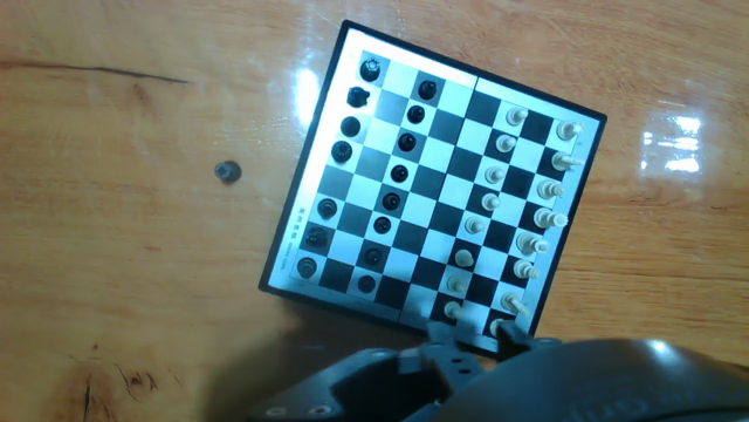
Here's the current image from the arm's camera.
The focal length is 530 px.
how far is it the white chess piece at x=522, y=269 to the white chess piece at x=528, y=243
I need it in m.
0.021 m.
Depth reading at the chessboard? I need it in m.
0.409 m.
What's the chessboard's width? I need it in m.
0.220 m.
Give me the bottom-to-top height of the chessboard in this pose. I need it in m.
0.033 m.
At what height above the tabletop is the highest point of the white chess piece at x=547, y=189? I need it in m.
0.035 m.
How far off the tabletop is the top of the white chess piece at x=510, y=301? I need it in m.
0.034 m.
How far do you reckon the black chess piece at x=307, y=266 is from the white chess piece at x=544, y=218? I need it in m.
0.186 m.
